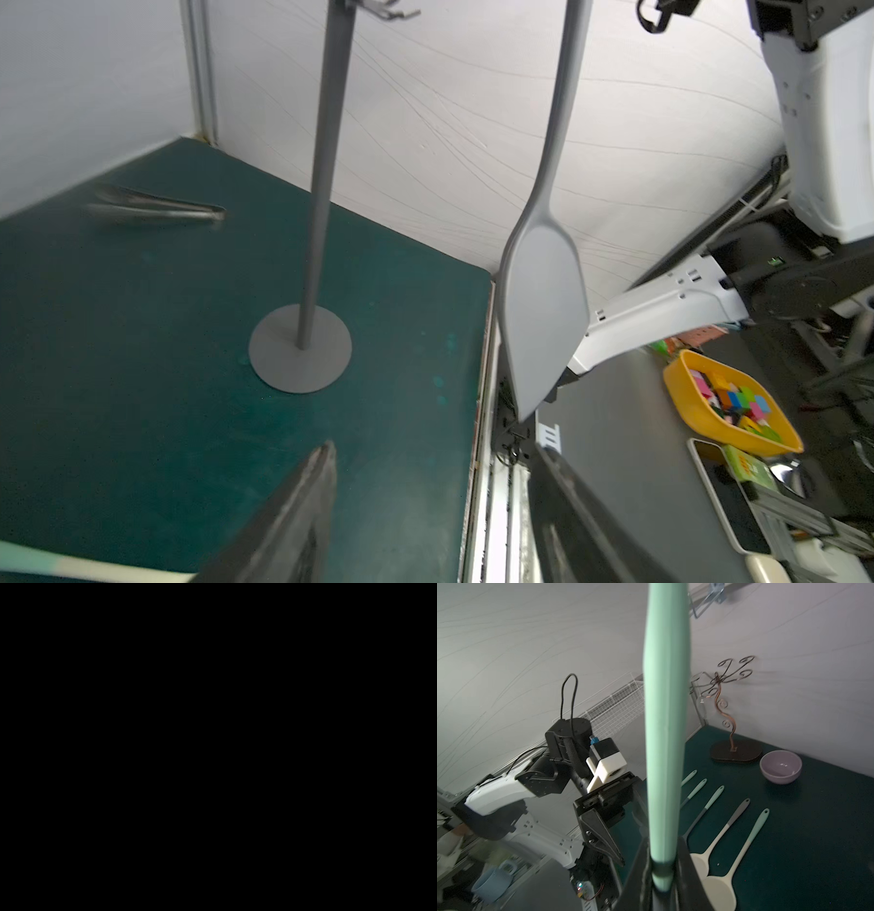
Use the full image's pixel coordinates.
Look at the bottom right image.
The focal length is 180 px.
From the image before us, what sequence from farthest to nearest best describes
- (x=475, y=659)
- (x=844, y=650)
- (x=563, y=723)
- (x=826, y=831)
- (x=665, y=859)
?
(x=475, y=659)
(x=826, y=831)
(x=844, y=650)
(x=563, y=723)
(x=665, y=859)

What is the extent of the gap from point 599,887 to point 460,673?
0.752 metres

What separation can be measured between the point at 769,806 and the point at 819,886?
0.211 m

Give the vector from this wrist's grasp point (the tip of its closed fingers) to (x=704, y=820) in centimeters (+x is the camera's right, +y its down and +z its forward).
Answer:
(17.3, 19.0, 55.1)

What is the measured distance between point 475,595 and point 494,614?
52mm

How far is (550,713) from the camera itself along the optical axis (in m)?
0.711

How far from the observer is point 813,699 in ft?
1.664

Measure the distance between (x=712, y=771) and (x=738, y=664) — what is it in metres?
0.407

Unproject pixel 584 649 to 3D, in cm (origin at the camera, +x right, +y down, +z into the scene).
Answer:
(-26.9, -34.9, 70.1)

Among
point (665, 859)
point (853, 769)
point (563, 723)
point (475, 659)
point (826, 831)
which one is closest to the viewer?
point (665, 859)

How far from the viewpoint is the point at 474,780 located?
2.187 feet

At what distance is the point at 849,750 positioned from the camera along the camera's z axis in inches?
19.88

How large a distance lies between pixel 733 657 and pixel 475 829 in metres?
0.854

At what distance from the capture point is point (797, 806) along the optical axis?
1.821ft

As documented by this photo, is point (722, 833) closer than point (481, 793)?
No

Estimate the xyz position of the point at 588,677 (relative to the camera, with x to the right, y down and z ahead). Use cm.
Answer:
(-26.6, -25.8, 73.1)

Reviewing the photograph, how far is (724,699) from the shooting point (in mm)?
790

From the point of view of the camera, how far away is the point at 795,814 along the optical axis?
54.1 centimetres

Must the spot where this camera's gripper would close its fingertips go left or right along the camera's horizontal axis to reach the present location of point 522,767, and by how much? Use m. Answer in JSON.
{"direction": "left", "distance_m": 0.282}

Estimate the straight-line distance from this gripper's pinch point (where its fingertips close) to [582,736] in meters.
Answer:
0.268

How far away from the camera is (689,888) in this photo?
0.191 feet

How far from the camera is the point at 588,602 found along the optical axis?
66.3cm

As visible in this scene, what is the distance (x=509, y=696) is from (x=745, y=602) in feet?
2.634

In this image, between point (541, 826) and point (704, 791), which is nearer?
point (541, 826)

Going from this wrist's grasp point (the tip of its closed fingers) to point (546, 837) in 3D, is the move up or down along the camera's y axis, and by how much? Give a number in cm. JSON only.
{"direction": "down", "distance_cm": 17.7}

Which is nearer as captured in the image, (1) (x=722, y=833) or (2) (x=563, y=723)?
(2) (x=563, y=723)

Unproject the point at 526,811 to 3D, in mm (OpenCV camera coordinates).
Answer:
(-335, 158, 493)
